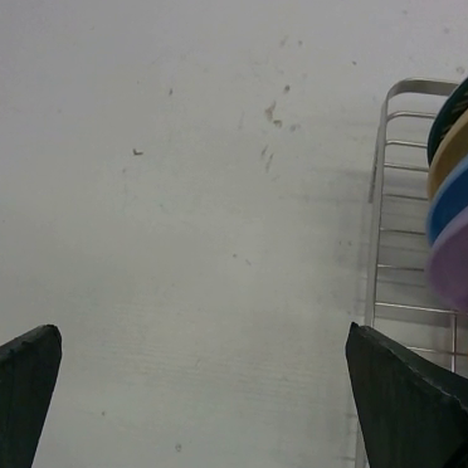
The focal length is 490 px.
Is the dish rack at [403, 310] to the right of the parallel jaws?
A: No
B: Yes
B
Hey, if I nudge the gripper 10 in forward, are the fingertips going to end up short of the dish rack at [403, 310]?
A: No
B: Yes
A
